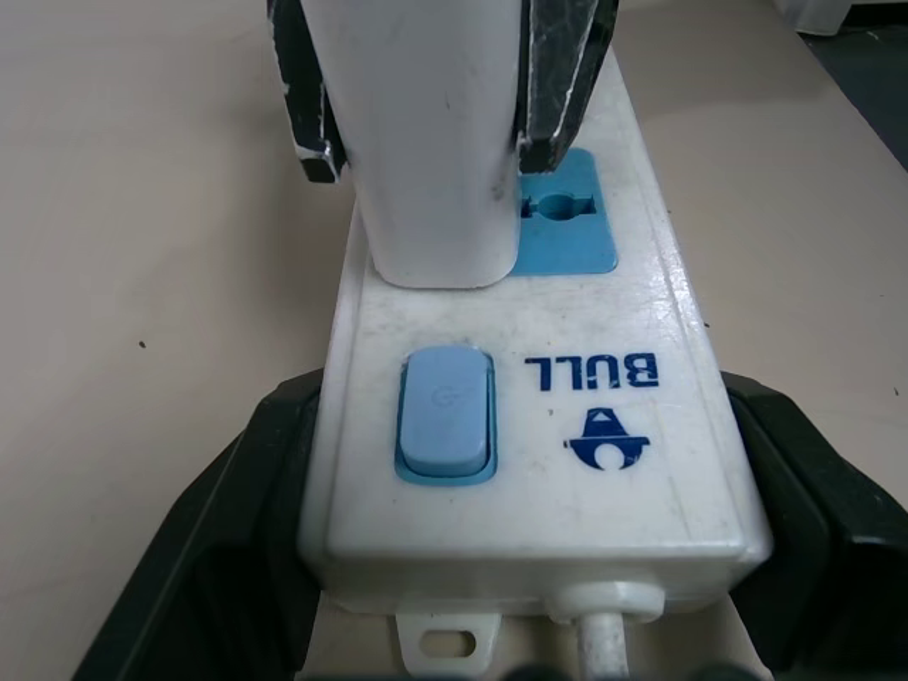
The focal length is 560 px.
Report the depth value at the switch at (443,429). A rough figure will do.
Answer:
Roughly 7 centimetres
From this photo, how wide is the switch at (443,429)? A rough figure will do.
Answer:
Roughly 1 centimetre
